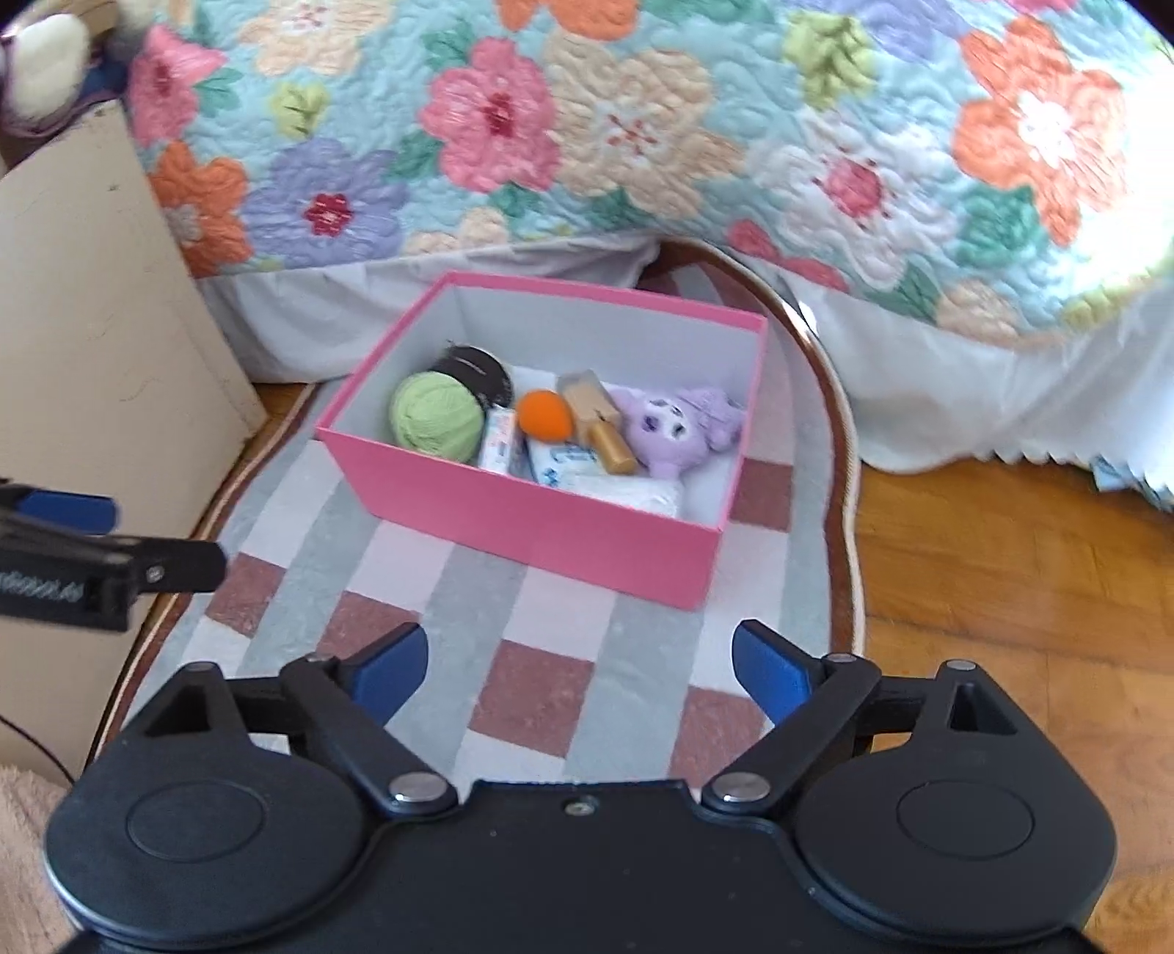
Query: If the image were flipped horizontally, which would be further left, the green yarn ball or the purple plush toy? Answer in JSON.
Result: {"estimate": "the purple plush toy"}
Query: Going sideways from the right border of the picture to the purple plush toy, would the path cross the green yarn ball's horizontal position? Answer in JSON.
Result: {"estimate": "no"}
